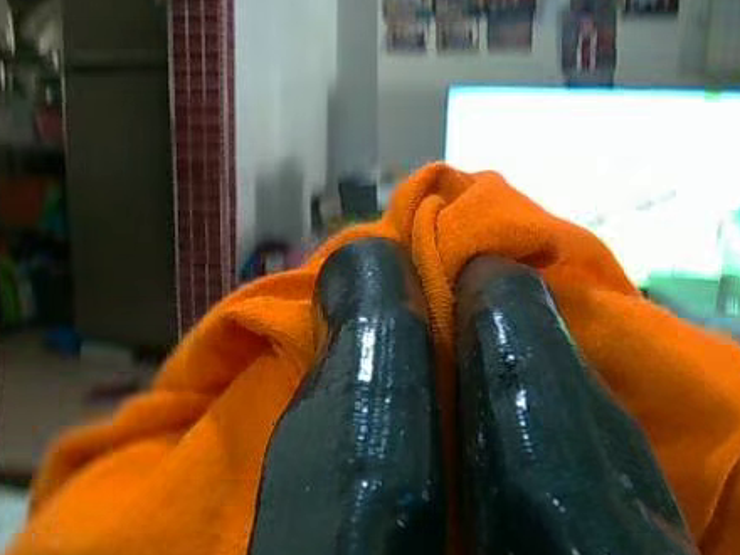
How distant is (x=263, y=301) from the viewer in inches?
4.21

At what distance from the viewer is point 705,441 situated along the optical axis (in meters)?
0.090

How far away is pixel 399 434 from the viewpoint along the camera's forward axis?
0.203ft

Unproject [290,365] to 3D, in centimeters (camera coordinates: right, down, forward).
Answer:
(-1.2, 1.3, 10.2)

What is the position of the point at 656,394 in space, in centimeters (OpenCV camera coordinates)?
(3.9, 1.6, 9.2)

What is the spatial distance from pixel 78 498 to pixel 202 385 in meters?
0.024

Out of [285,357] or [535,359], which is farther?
[285,357]

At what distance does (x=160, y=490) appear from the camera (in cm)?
10.1

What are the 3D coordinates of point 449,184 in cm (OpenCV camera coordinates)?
(1.3, -1.5, 10.8)

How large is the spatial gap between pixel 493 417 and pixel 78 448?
0.088 m

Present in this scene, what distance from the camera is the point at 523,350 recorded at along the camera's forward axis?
2.70 inches

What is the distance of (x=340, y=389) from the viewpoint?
0.066m

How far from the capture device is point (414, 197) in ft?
0.342

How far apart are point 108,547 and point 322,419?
1.96 inches

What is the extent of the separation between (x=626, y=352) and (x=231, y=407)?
0.195ft

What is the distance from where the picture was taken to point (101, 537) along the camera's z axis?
0.097 meters

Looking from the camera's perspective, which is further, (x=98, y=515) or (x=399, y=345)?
(x=98, y=515)

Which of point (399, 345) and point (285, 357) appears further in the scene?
point (285, 357)

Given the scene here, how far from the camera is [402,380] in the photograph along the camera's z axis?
0.067 meters

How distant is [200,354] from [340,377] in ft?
0.172
